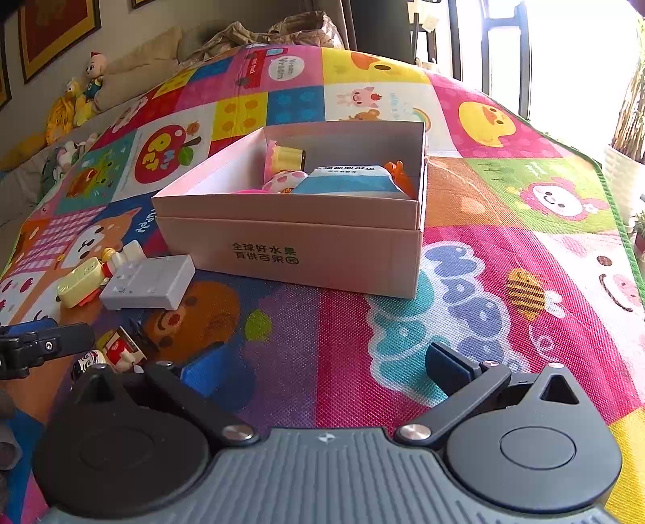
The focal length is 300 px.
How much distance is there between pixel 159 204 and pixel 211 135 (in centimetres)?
33.1

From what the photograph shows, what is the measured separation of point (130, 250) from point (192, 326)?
11.3 centimetres

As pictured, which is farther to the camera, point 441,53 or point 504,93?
point 441,53

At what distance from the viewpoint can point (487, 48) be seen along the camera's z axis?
2.054 meters

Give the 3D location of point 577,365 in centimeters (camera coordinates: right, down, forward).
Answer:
(15.2, 5.5, 12.8)

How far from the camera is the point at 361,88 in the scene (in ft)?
1.510

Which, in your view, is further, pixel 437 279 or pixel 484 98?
pixel 484 98

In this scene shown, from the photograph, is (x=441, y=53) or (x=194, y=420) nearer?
(x=194, y=420)

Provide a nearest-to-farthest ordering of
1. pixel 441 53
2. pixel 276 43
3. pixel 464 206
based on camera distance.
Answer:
pixel 464 206 < pixel 276 43 < pixel 441 53

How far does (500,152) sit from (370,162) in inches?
9.82

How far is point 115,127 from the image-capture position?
0.536m

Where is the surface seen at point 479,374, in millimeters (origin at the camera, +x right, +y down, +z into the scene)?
(54, 35, 93)

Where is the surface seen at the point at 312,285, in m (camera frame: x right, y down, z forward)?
(-0.010, 0.007, 0.210)

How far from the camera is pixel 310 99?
46.2cm

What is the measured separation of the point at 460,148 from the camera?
0.420 meters

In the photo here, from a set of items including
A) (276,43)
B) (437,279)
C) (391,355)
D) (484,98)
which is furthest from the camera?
(276,43)

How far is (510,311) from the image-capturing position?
171 mm

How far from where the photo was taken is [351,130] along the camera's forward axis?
318 millimetres

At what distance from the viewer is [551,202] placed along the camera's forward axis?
0.289m

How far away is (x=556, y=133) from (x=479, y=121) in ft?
7.159

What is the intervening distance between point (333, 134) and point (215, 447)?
0.339 m

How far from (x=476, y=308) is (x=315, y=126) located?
27.0 cm

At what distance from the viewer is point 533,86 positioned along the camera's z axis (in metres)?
1.728
